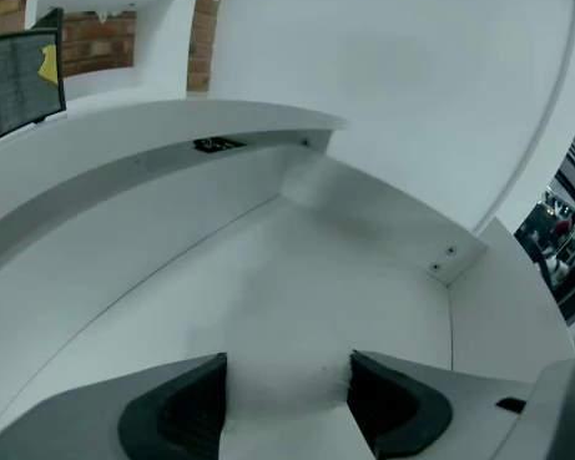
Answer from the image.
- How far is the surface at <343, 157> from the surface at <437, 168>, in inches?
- 10.4 inches.
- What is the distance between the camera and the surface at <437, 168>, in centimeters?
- 43.0 centimeters.
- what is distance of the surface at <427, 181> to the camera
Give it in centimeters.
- 45.7 centimeters.
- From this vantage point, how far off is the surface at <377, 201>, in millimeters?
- 227 millimeters.
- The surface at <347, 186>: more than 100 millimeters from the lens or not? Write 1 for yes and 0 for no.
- 1
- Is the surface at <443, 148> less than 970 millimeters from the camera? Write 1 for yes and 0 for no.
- 1
